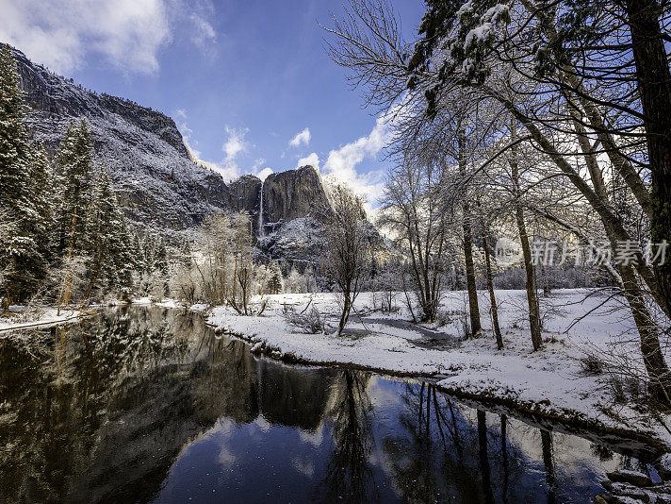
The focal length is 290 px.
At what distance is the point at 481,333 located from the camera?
44.8 feet

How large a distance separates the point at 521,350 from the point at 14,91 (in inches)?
1204

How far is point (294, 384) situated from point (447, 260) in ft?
41.1

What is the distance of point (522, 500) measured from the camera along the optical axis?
4.15 m

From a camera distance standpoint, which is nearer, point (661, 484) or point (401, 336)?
point (661, 484)

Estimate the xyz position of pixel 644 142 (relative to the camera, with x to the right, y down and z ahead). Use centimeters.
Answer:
(264, -94, 255)

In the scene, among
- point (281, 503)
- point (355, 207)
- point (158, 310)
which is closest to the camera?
point (281, 503)

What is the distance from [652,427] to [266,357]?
1130cm

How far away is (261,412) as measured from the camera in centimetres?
711

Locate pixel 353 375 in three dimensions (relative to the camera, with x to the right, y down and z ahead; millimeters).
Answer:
(619, 4262, 9984)

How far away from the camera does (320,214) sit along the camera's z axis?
14.3m

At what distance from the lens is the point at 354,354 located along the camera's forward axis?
449 inches

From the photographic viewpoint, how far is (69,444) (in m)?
5.22

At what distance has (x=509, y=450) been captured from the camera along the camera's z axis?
5.47 meters

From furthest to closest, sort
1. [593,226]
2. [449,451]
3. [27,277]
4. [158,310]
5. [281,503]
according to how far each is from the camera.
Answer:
[158,310] > [27,277] > [593,226] > [449,451] > [281,503]

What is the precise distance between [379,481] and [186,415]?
4711 millimetres

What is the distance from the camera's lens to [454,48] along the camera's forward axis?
2797 millimetres

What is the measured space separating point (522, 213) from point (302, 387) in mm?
7779

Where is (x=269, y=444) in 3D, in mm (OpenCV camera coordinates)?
(-1345, 3859, 5745)

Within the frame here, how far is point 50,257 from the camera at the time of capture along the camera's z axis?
20.8 m

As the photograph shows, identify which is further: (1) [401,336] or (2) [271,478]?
(1) [401,336]

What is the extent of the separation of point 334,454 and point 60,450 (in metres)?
4.91
